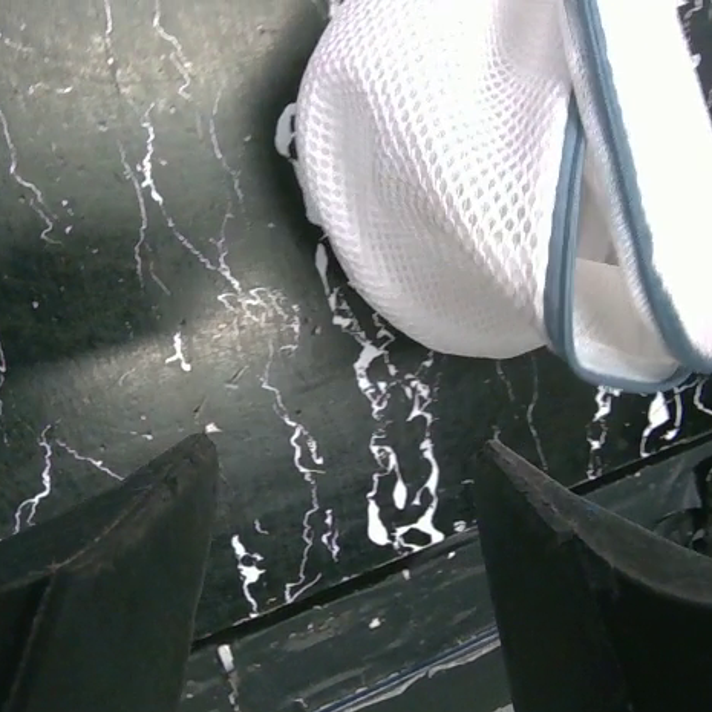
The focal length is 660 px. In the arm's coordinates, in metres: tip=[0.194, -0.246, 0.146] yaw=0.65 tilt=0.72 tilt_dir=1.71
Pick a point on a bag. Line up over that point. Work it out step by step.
Bag: pixel (498, 141)
Spot straight below the gripper: (217, 340)
Error right in the picture ≈ 0.050 m
Error up in the picture ≈ 0.070 m
Picture right, in the arm's axes = (cos(yaw), sin(yaw)) = (cos(0.65), sin(0.65)) = (0.796, 0.605)
Picture up, in the arm's axes = (-sin(yaw), cos(yaw)) = (-0.605, 0.796)
Move = error right × picture right + error up × picture up = 0.050 × (0.796, 0.605) + 0.070 × (-0.605, 0.796) = (-0.003, 0.086) m
Goal = tip + move = (0.194, -0.246) + (-0.003, 0.086) = (0.191, -0.160) m
Distance to move = √((-0.003)² + 0.086²) = 0.086 m
Already lined up (within 0.02 m)? 0.086 ≥ 0.02, so no
